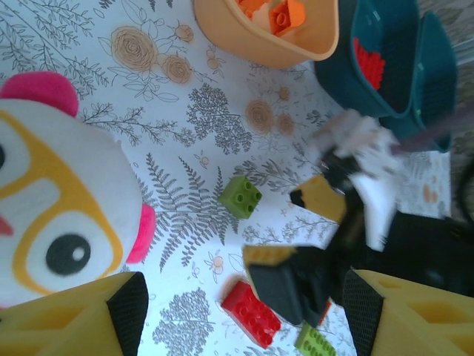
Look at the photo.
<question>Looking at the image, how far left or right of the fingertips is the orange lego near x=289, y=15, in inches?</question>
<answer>right 2.1</answer>
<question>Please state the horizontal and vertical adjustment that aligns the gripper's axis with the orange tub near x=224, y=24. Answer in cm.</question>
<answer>left 1.6, up 8.4</answer>
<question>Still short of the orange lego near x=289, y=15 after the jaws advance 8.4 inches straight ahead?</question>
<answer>Yes.</answer>
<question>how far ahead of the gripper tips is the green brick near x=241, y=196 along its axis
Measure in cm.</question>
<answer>17.5</answer>
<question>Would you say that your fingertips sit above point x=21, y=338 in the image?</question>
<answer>Yes.</answer>
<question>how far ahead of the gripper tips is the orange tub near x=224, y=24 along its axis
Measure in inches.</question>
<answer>8.8</answer>
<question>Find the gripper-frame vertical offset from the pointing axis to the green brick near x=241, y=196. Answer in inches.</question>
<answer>down 2.6</answer>
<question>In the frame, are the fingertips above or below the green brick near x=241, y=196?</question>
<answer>Below.</answer>
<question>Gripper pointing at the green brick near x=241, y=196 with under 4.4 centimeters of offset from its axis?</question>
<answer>No.</answer>
